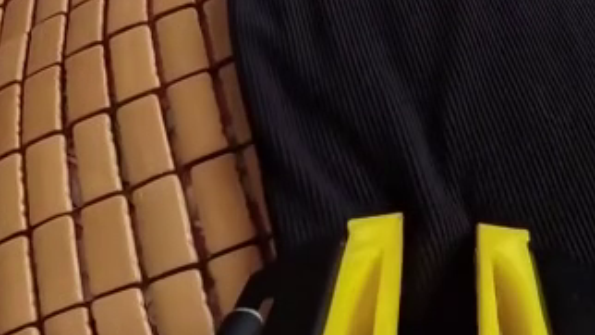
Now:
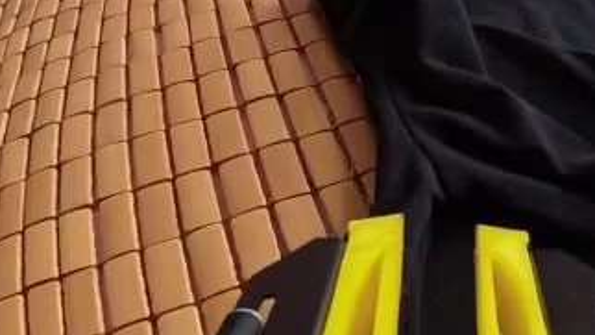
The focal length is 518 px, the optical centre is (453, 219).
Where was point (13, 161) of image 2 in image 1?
out of view
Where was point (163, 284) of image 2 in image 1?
out of view
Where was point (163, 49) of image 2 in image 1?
out of view
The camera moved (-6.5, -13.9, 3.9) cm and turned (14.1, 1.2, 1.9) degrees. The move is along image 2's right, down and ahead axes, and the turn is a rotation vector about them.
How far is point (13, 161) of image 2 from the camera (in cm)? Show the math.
Same point in image 1: out of view, so can't triangulate
Depth ≈ 28.3 cm
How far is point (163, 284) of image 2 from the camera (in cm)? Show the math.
Same point in image 1: out of view, so can't triangulate
Depth ≈ 24.5 cm
